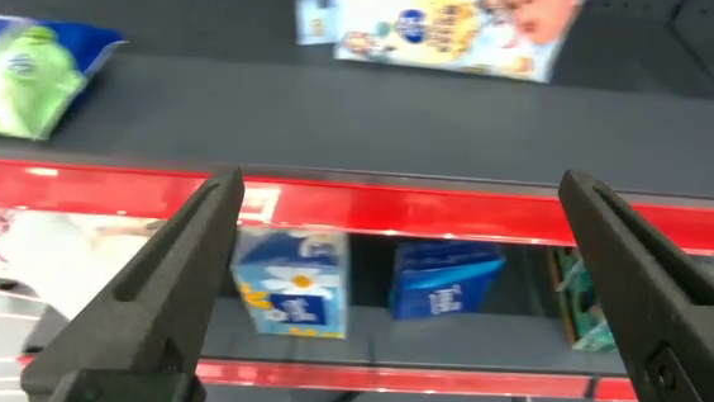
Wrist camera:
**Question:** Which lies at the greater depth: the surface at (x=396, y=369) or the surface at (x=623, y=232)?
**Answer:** That's the surface at (x=396, y=369).

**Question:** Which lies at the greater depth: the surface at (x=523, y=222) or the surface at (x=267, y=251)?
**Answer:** That's the surface at (x=267, y=251).

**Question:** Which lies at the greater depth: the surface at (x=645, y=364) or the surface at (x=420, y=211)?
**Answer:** That's the surface at (x=420, y=211).

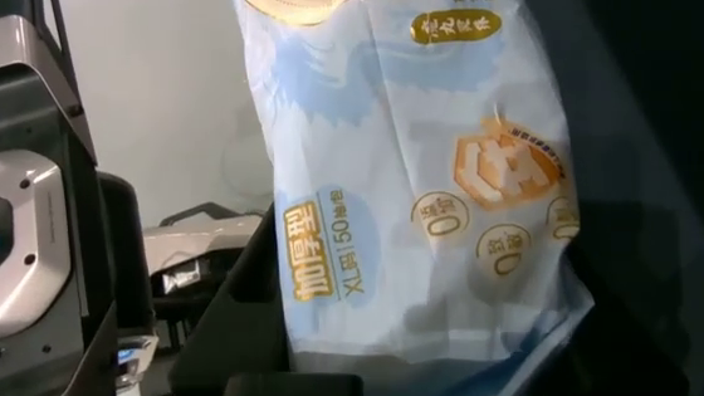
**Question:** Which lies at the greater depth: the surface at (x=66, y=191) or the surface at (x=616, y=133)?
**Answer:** That's the surface at (x=66, y=191).

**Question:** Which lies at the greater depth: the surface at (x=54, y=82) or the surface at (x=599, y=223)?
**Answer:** That's the surface at (x=54, y=82).

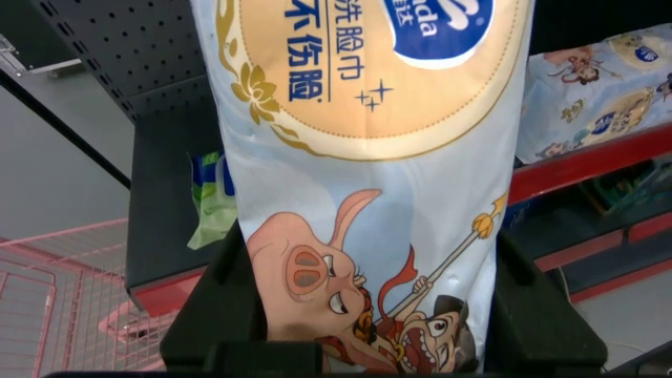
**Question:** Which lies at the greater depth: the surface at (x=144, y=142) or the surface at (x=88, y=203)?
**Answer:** That's the surface at (x=88, y=203).

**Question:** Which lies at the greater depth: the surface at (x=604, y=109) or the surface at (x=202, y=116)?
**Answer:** That's the surface at (x=202, y=116).

